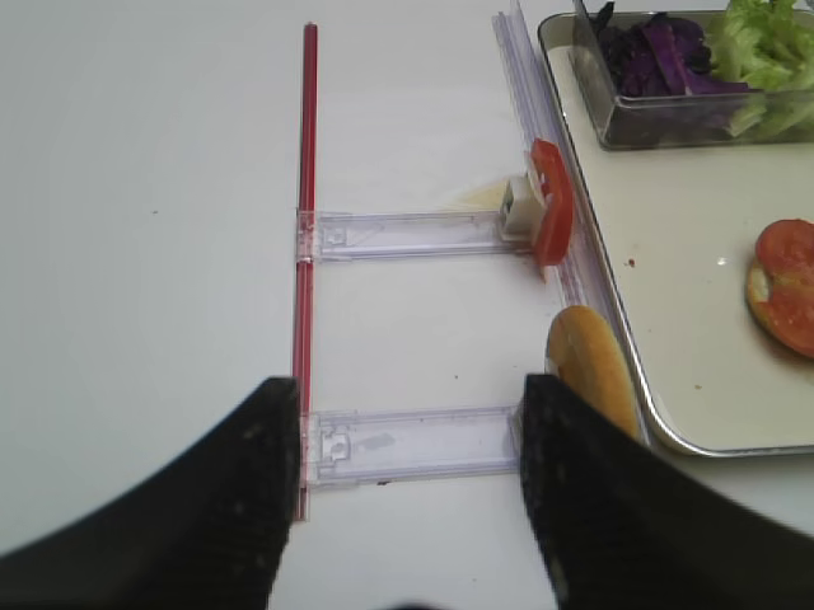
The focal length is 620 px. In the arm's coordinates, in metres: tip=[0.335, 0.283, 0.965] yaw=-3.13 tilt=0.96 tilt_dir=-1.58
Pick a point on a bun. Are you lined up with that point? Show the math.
Bun: pixel (583, 348)
Going straight down, the gripper lands at: (393, 578)
Offset right in the picture ≈ 0.081 m
Offset up in the picture ≈ 0.079 m
Picture right, in the arm's axes = (cos(yaw), sin(yaw)) = (cos(-3.13), sin(-3.13)) = (-1.000, -0.012)
Picture up, in the arm's axes = (-sin(yaw), cos(yaw)) = (0.012, -1.000)
Move = offset right × picture right + offset up × picture up = 0.081 × (-1.000, -0.012) + 0.079 × (0.012, -1.000) = (-0.080, -0.080) m
Goal = tip + move = (0.335, 0.283) + (-0.080, -0.080) = (0.255, 0.203) m
Distance to move = √((-0.080)² + (-0.080)²) = 0.113 m
Lined up (within 0.02 m)? 0.113 ≥ 0.02, so no
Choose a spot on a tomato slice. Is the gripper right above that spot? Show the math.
Tomato slice: pixel (552, 242)
Going straight down, the gripper lands at: (393, 578)
Offset right in the picture ≈ 0.091 m
Offset up in the picture ≈ 0.171 m
Picture right, in the arm's axes = (cos(yaw), sin(yaw)) = (cos(-3.13), sin(-3.13)) = (-1.000, -0.012)
Picture up, in the arm's axes = (-sin(yaw), cos(yaw)) = (0.012, -1.000)
Move = offset right × picture right + offset up × picture up = 0.091 × (-1.000, -0.012) + 0.171 × (0.012, -1.000) = (-0.089, -0.172) m
Goal = tip + move = (0.335, 0.283) + (-0.089, -0.172) = (0.246, 0.111) m
Distance to move = √((-0.089)² + (-0.172)²) = 0.194 m
Lined up (within 0.02 m)? 0.194 ≥ 0.02, so no
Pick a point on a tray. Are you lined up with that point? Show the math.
Tray: pixel (679, 215)
Going straight down, the gripper lands at: (393, 578)
Offset right in the picture ≈ 0.194 m
Offset up in the picture ≈ 0.223 m
Picture right, in the arm's axes = (cos(yaw), sin(yaw)) = (cos(-3.13), sin(-3.13)) = (-1.000, -0.012)
Picture up, in the arm's axes = (-sin(yaw), cos(yaw)) = (0.012, -1.000)
Move = offset right × picture right + offset up × picture up = 0.194 × (-1.000, -0.012) + 0.223 × (0.012, -1.000) = (-0.191, -0.225) m
Goal = tip + move = (0.335, 0.283) + (-0.191, -0.225) = (0.144, 0.058) m
Distance to move = √((-0.191)² + (-0.225)²) = 0.295 m
Lined up (within 0.02 m)? 0.295 ≥ 0.02, so no
